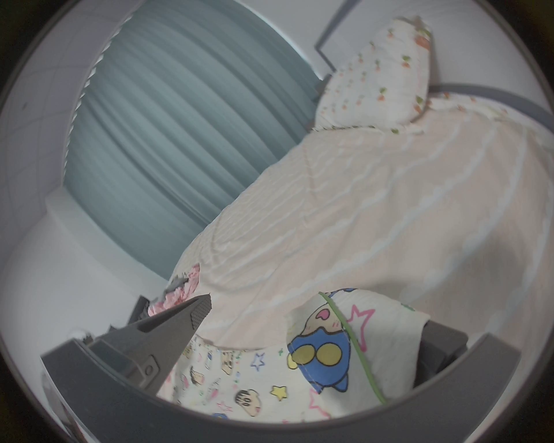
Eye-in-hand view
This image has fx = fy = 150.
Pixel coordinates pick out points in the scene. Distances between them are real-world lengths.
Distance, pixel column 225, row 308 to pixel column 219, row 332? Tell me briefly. approx 5.5 cm
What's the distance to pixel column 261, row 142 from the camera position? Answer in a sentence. It's 115.3 cm away.
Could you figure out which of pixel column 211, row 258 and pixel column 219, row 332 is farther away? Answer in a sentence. Pixel column 211, row 258 is deeper.
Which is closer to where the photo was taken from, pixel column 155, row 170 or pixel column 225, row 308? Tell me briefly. Going with pixel column 225, row 308.
